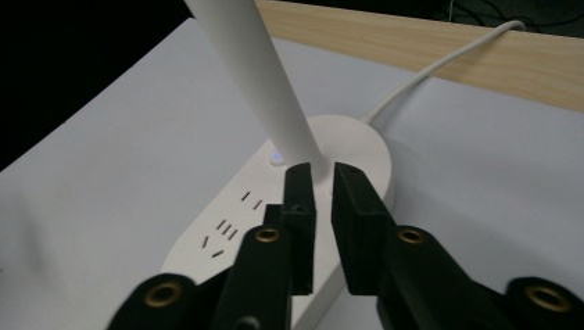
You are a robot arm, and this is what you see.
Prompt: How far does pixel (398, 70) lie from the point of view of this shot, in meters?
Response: 0.257

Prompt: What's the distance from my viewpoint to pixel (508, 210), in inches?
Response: 6.6

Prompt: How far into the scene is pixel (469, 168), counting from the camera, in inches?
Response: 7.4

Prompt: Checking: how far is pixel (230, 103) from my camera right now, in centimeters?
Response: 31.7

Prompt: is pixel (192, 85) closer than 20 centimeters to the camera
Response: Nope.

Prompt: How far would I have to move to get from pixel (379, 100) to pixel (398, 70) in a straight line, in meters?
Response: 0.037

